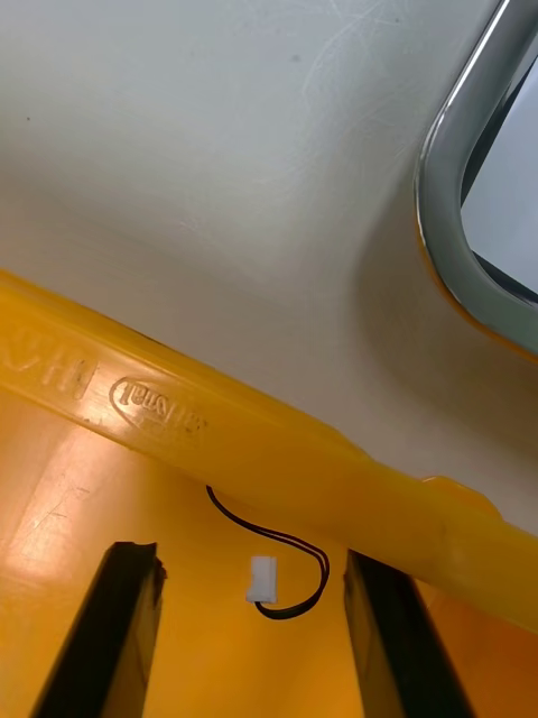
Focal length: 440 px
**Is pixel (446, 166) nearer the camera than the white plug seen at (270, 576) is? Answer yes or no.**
yes

